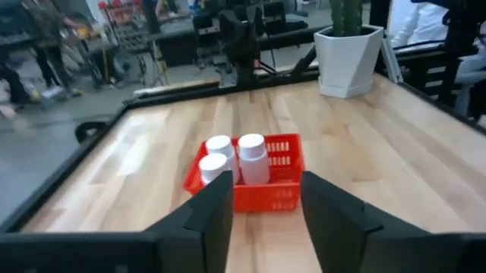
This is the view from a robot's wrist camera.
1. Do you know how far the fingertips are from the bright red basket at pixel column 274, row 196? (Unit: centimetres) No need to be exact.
19
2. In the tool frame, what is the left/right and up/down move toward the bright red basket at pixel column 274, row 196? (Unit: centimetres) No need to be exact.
2 to the right; 11 down
